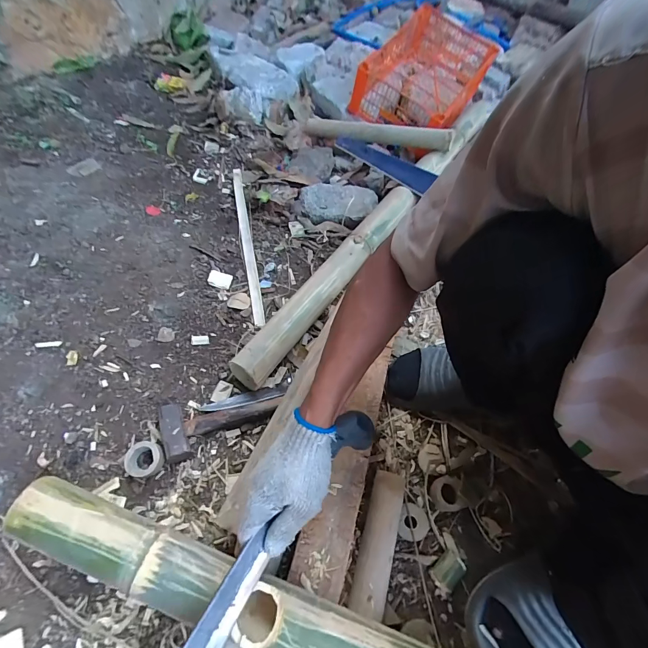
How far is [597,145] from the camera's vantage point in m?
0.199

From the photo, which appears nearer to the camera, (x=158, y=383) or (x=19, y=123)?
(x=158, y=383)

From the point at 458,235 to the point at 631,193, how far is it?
4.66 inches

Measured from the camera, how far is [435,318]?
2.261 ft

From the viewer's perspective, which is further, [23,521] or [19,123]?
[19,123]

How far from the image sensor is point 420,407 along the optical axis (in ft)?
1.908

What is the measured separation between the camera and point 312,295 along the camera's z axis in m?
0.634

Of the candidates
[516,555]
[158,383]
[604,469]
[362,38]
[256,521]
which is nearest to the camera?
[604,469]

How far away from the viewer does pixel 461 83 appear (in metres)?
1.041

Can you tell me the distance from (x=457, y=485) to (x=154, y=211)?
0.810m

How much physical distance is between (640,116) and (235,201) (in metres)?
0.808

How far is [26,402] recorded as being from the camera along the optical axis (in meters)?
0.527

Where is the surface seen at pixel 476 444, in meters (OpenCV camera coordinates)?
(0.248, 0.196, 0.565)

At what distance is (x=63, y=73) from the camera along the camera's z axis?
0.982 meters

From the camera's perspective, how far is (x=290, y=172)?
89.7 cm

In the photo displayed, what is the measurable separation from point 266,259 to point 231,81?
73.4cm

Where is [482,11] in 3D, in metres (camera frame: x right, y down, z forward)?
(0.589, -1.161, 1.289)

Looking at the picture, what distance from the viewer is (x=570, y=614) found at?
357mm

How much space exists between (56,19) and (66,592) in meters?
1.461

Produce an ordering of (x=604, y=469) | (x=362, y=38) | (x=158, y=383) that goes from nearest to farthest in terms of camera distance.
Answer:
(x=604, y=469) → (x=158, y=383) → (x=362, y=38)

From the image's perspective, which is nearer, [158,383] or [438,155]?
[158,383]

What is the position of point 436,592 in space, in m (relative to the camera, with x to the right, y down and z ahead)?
(0.151, 0.358, 0.463)

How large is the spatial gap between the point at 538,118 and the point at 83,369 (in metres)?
0.670
